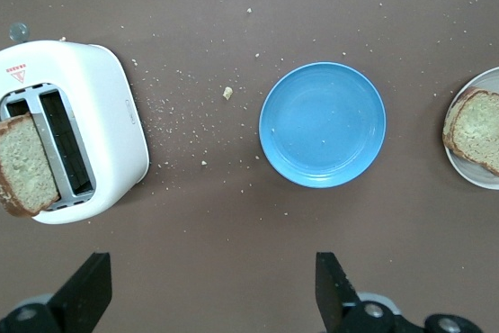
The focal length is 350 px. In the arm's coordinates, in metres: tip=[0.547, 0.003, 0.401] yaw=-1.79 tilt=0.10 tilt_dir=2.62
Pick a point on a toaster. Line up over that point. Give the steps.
Toaster: pixel (73, 87)
Spot straight below the gripper: (237, 120)
Gap right in the image ≈ -0.185 m
Gap up in the image ≈ 0.068 m
Image right, in the arm's axes = (cos(yaw), sin(yaw)) = (cos(-1.79), sin(-1.79)) = (-0.217, -0.976)
Image up, in the arm's axes = (-sin(yaw), cos(yaw)) = (0.976, -0.217)
Move = gap right * image right + gap up * image up = -0.185 * (-0.217, -0.976) + 0.068 * (0.976, -0.217) = (0.107, 0.166) m
New position = tip + move = (0.547, 0.003) + (0.107, 0.166) = (0.654, 0.169) m
Length of the move = sqrt(0.107^2 + 0.166^2) = 0.197 m
Lined up already (within 0.02 m)? 0.197 >= 0.02, so no
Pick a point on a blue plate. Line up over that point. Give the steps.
Blue plate: pixel (322, 117)
Spot straight below the gripper: (237, 120)
Gap right in the image ≈ 0.135 m
Gap up in the image ≈ 0.002 m
Image right, in the arm's axes = (cos(yaw), sin(yaw)) = (cos(-1.79), sin(-1.79)) = (-0.217, -0.976)
Image up, in the arm's axes = (-sin(yaw), cos(yaw)) = (0.976, -0.217)
Move = gap right * image right + gap up * image up = 0.135 * (-0.217, -0.976) + 0.002 * (0.976, -0.217) = (-0.027, -0.132) m
New position = tip + move = (0.547, 0.003) + (-0.027, -0.132) = (0.520, -0.129) m
Length of the move = sqrt((-0.027)^2 + (-0.132)^2) = 0.135 m
Lined up already (within 0.02 m)? 0.135 >= 0.02, so no
